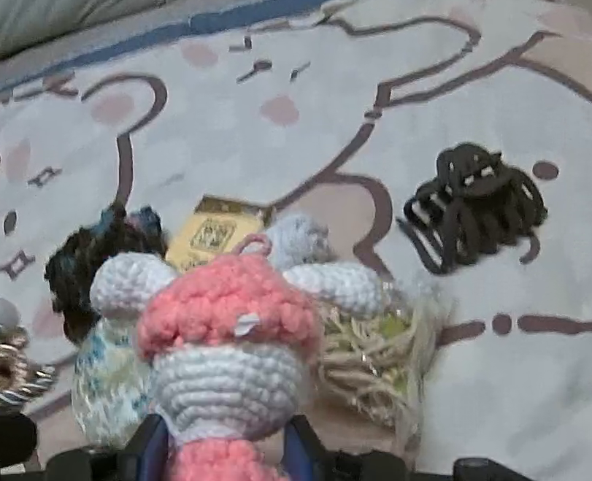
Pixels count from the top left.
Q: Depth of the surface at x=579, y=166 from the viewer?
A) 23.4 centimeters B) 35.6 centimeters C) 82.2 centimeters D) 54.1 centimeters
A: B
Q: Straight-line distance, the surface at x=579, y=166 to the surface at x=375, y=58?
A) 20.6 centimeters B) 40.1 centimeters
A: A
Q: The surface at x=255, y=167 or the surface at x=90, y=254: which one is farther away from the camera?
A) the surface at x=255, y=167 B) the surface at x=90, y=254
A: A
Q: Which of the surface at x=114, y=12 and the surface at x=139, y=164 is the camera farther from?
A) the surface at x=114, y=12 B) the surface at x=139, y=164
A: A
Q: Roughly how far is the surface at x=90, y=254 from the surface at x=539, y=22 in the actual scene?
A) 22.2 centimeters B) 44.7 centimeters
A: B
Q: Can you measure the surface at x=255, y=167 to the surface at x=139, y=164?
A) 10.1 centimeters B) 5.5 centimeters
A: A
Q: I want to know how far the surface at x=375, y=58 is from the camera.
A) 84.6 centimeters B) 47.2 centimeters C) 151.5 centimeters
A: B
